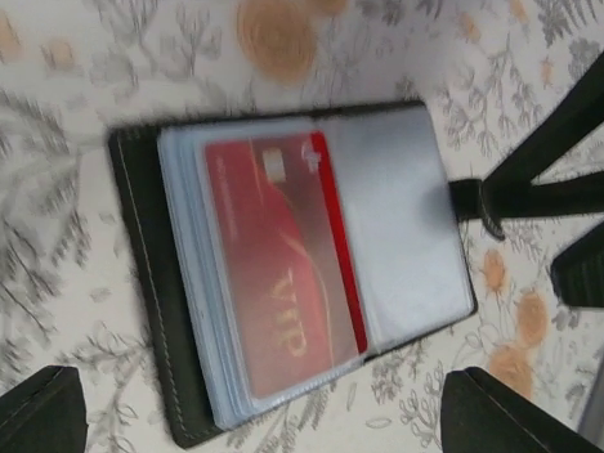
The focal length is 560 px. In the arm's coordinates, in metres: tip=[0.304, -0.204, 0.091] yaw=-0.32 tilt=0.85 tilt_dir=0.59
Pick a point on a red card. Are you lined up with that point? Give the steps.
Red card: pixel (273, 182)
Going straight down, the gripper lands at: (97, 361)
Gap right in the picture ~ 0.055 m
Gap up in the picture ~ 0.059 m
Picture right, in the arm's axes = (cos(yaw), sin(yaw)) = (cos(-0.32), sin(-0.32)) = (0.949, -0.315)
Picture up, in the arm's axes = (-sin(yaw), cos(yaw)) = (0.315, 0.949)
Move = gap right * picture right + gap up * picture up = 0.055 * (0.949, -0.315) + 0.059 * (0.315, 0.949) = (0.071, 0.039) m
Target = tip + move = (0.304, -0.204) + (0.071, 0.039) = (0.375, -0.165) m
Distance to move = sqrt(0.071**2 + 0.039**2) = 0.081 m
Lined up (within 0.02 m)? 0.081 >= 0.02, so no
